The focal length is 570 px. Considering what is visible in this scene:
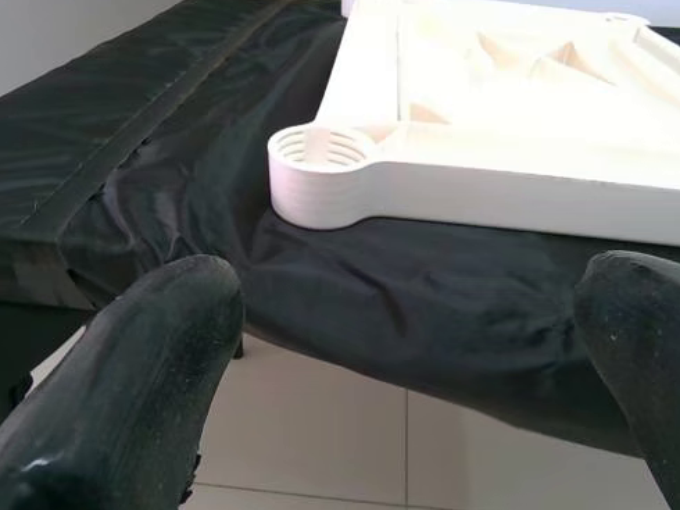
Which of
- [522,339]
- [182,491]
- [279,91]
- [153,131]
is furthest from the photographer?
[279,91]

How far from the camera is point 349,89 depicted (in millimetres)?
385

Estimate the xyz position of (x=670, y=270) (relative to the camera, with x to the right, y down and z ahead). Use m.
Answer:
(0.049, 0.002, 0.080)

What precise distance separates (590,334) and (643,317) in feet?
0.055

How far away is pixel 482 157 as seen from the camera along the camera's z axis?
0.964 feet

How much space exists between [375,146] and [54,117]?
211mm

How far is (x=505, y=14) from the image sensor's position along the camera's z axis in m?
0.643

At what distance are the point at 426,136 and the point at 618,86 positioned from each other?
25.8cm

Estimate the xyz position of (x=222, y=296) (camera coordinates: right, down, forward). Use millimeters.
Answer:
(-19, 7, 92)

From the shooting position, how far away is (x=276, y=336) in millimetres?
271

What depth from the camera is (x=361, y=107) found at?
1.162 feet

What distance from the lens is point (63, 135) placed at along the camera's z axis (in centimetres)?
33.8

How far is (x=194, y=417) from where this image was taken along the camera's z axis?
3.26 inches

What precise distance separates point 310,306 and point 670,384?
199 millimetres

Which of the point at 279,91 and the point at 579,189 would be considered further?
the point at 279,91

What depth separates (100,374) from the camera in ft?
0.211

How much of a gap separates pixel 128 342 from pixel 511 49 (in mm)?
518

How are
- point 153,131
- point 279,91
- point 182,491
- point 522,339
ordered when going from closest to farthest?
point 182,491
point 522,339
point 153,131
point 279,91

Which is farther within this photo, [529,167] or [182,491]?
[529,167]

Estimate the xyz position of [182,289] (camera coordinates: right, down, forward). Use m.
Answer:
(-0.022, 0.005, 0.083)

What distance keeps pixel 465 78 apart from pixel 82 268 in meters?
0.327

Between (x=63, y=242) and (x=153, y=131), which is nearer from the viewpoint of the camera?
(x=63, y=242)

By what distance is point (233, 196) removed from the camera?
0.926 ft
